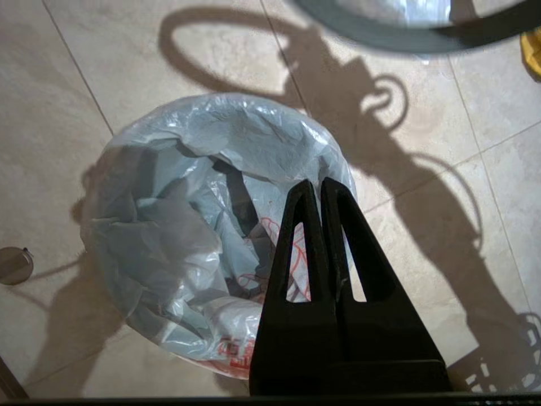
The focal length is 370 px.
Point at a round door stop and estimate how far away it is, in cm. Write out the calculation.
Position in the image: (10, 261)
Opposite edges: (10, 247), (10, 285)
Span in pixels = 285 - 247 = 38 px
True span ~ 5.9 cm
Depth = focal length * true span / span in pixels = 370 * 5.9 / 38 = 57.4 cm
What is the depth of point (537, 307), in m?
0.80
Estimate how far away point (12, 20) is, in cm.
51.4
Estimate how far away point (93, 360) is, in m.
0.60
